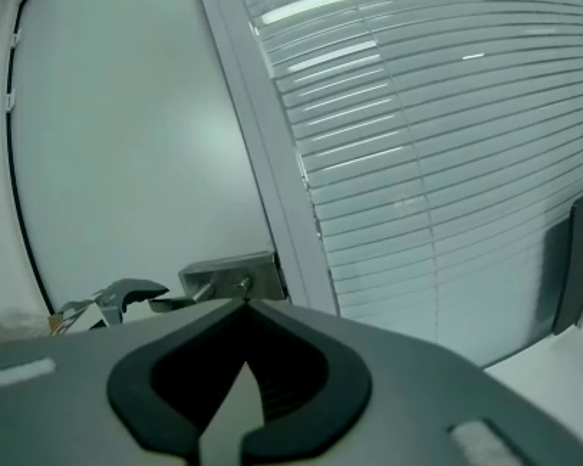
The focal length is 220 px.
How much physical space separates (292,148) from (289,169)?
0.03 m

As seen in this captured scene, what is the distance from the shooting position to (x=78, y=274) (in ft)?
1.32

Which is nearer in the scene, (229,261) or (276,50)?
(276,50)

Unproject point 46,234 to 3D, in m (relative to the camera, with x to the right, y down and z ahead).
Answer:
(-0.698, 0.041, 0.392)

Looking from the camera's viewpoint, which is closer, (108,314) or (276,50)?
(108,314)

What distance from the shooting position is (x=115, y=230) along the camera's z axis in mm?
342

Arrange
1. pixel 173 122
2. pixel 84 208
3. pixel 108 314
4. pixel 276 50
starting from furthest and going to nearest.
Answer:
pixel 84 208, pixel 173 122, pixel 276 50, pixel 108 314

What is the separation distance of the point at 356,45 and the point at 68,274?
82.0 centimetres

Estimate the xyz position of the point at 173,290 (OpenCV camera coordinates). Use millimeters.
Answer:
(-211, 113, 360)

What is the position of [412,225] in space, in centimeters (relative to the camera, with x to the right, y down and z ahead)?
(16.3, -0.6, 28.5)

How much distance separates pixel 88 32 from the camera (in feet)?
0.71

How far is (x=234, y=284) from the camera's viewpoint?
318 mm

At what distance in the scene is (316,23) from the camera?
210mm

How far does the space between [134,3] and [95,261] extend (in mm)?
574

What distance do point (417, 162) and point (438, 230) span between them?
96 millimetres

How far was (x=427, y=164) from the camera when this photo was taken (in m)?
0.26

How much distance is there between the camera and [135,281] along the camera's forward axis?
0.896ft

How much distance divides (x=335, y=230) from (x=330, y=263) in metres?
0.05

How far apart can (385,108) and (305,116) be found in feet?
0.34

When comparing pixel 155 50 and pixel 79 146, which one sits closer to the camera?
pixel 155 50

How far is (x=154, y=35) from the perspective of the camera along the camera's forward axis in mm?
224

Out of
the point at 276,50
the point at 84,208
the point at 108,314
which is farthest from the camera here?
the point at 84,208

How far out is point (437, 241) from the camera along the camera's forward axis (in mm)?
286
